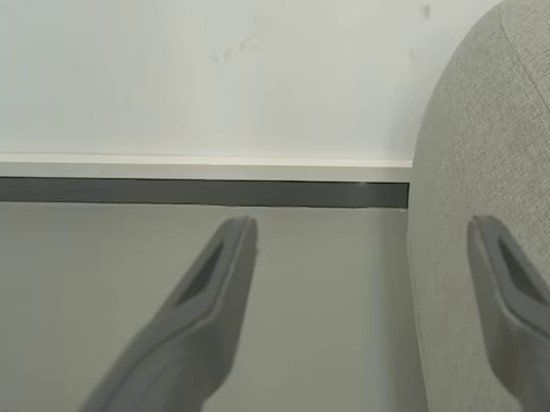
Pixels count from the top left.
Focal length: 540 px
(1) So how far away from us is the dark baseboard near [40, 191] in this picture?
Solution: about 0.664 m
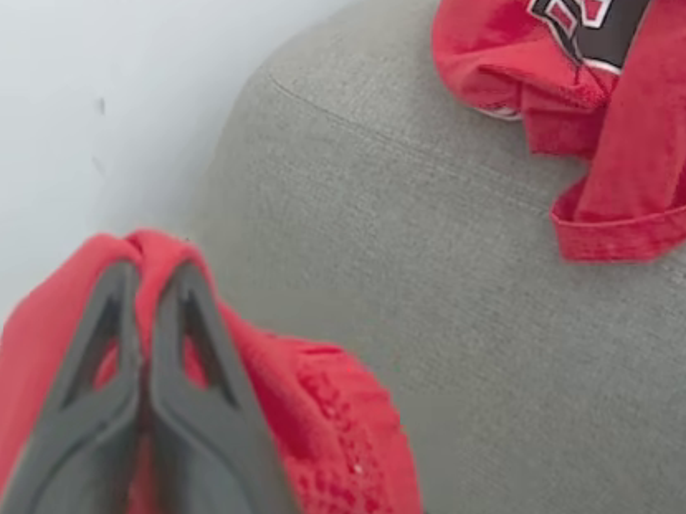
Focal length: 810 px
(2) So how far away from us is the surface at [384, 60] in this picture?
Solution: about 0.498 m
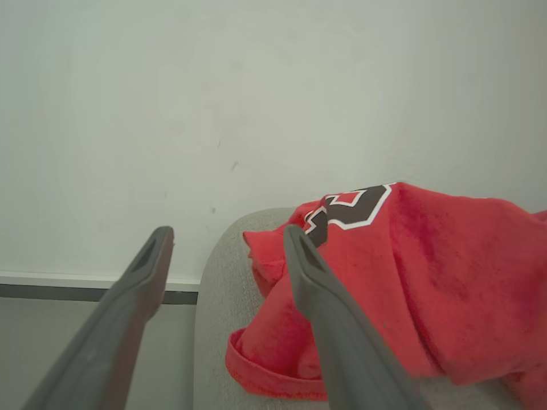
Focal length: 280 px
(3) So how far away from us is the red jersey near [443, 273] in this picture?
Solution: about 0.155 m
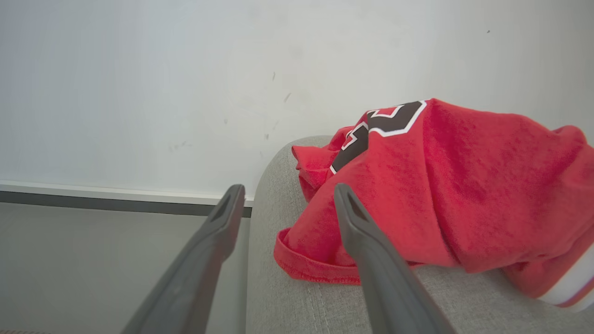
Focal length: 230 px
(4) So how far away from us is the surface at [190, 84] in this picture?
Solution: about 0.410 m
